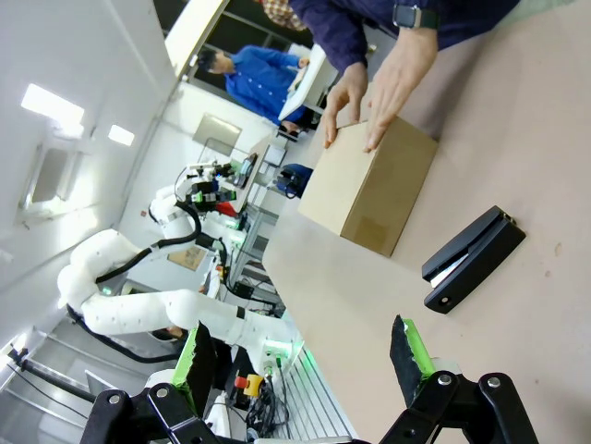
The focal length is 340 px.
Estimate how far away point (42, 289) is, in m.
3.039
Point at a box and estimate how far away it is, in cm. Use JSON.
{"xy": [369, 185], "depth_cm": 44.4}
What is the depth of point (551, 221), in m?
0.235
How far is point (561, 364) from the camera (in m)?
0.179
